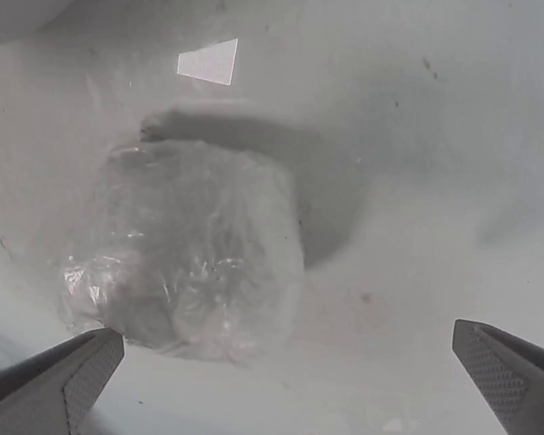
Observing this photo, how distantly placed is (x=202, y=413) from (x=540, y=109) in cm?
26.2

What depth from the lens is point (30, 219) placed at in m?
0.164

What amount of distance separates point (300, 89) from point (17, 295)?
0.234 m

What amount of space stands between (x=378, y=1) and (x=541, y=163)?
0.255ft

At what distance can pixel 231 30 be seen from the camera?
0.320 ft

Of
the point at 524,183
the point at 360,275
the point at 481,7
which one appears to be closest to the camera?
the point at 481,7

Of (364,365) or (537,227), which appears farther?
(364,365)

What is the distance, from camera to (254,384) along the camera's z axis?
19.7 centimetres

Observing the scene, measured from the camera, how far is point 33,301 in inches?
8.17

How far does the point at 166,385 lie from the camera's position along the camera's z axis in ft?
0.726

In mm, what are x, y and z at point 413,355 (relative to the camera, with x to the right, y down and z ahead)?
(68, 69, 161)

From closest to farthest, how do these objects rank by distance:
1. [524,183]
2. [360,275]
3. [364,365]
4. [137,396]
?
1. [524,183]
2. [360,275]
3. [364,365]
4. [137,396]

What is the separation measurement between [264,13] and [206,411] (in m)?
0.246

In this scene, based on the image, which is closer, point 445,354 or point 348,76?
point 348,76

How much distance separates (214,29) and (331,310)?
0.121 m

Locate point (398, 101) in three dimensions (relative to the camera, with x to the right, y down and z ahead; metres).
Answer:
(0.039, -0.035, 0.099)

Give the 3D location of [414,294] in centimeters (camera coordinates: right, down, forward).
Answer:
(5.9, 3.3, 14.0)

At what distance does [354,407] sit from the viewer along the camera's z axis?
19.5 cm

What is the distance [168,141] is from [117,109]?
0.024m

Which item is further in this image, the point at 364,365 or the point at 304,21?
the point at 364,365

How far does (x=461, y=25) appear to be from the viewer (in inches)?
3.26

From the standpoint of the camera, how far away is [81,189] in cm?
14.5

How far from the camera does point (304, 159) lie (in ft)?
0.382
